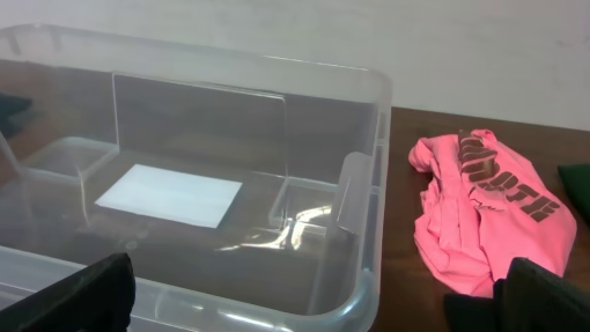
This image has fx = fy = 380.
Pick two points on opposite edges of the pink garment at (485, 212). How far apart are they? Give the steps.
True span ≈ 14.5 cm
Opposite edges: (416, 224), (559, 201)
Span in the image = √((559 - 416)² + (224 - 201)²) = 145 px
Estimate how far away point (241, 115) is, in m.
0.38
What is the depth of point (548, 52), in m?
0.55
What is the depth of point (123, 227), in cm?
33.4
